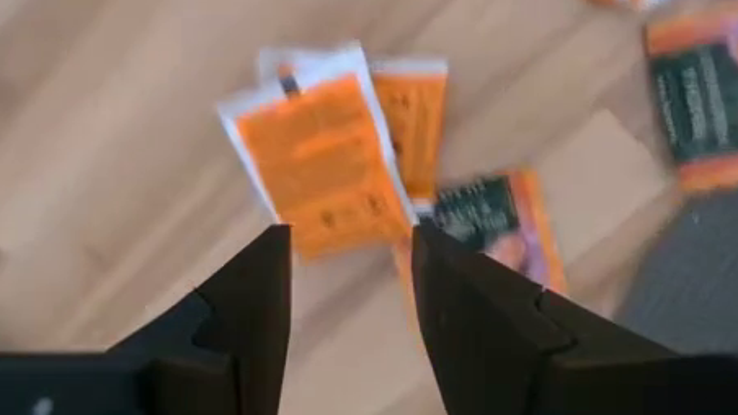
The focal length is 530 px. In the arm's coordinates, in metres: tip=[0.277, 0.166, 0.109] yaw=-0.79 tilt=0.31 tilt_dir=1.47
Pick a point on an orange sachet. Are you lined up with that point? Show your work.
Orange sachet: pixel (322, 169)
Spot straight below the gripper: (385, 177)
Gap right in the image ~ -0.025 m
Gap up in the image ~ 0.003 m
Image right, in the arm's axes = (cos(yaw), sin(yaw)) = (cos(-0.79), sin(-0.79)) = (0.704, -0.710)
Image up, in the arm's axes = (-sin(yaw), cos(yaw)) = (0.710, 0.704)
Move = gap right * image right + gap up * image up = -0.025 * (0.704, -0.710) + 0.003 * (0.710, 0.704) = (-0.015, 0.020) m
New position = tip + move = (0.277, 0.166) + (-0.015, 0.020) = (0.262, 0.186) m
Length of the move = sqrt((-0.015)**2 + 0.020**2) = 0.025 m
Lined up (within 0.02 m)? 0.025 >= 0.02, so no
